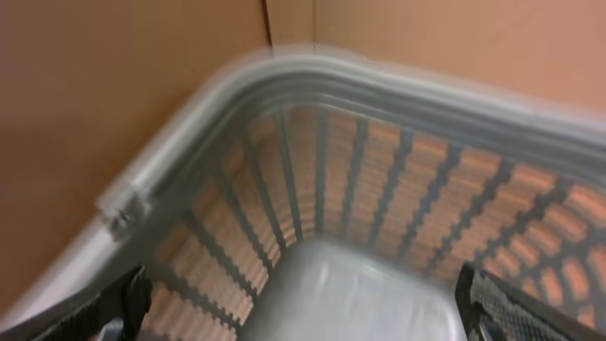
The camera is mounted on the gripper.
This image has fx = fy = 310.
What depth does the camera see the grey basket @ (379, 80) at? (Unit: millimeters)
Maybe 213 millimeters.
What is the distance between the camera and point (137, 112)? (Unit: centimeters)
Roughly 31.0 centimeters.
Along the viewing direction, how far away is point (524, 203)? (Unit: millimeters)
Its depth is about 221 millimeters.
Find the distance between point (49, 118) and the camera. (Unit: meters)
Approximately 0.245 meters.
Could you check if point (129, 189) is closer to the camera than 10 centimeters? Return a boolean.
False
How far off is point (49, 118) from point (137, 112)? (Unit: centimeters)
approx 7.6 centimeters
